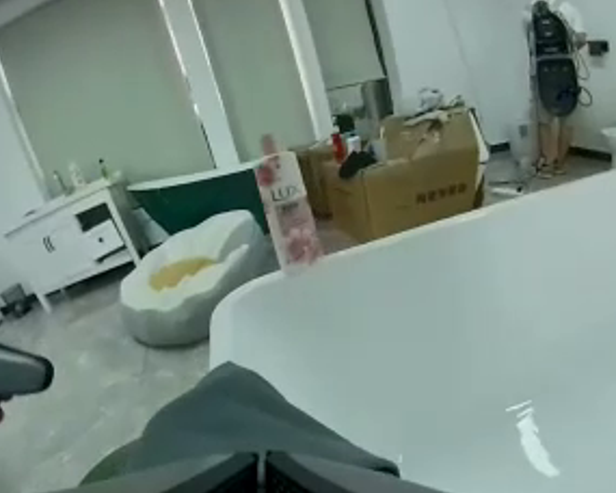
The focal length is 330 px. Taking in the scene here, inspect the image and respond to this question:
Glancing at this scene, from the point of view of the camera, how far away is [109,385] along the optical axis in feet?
3.882

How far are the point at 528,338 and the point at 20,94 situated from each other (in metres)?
3.634

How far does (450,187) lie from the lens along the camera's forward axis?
182.7 centimetres

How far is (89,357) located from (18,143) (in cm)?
217.0

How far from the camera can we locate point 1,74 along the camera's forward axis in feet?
6.560

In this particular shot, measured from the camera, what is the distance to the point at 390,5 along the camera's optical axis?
272.0 centimetres

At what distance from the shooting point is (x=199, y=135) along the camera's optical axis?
2779 millimetres

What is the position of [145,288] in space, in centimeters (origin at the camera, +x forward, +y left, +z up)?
(154.6, 83.2, -20.4)

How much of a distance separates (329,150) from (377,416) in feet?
6.355

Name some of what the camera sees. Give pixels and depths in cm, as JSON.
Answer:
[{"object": "cloth", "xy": [223, 414], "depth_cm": 18.1}]

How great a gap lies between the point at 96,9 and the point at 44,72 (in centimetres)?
69.7

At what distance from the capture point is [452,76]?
3.053m

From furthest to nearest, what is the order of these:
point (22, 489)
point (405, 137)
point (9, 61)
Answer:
point (9, 61)
point (405, 137)
point (22, 489)

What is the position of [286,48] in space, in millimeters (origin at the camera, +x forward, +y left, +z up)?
(2782, 158, 1787)

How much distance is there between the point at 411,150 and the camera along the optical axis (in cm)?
174.1

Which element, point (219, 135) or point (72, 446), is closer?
point (72, 446)

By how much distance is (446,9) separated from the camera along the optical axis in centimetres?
284.4

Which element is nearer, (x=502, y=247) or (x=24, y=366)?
(x=24, y=366)
